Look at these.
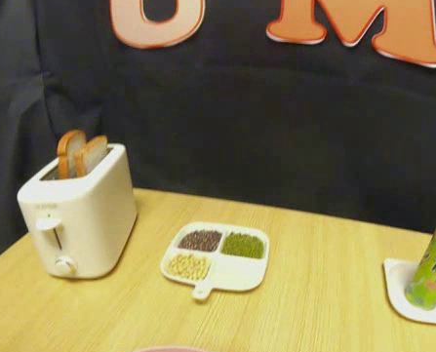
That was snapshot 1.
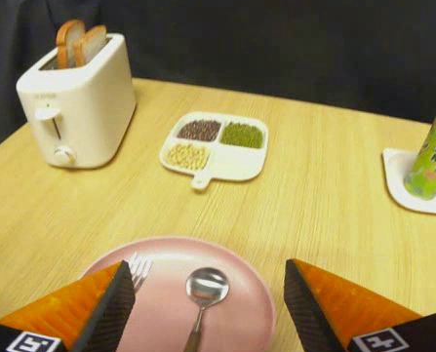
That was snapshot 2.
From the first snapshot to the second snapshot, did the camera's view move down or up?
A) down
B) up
A)
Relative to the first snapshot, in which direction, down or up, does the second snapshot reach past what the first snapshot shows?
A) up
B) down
B)
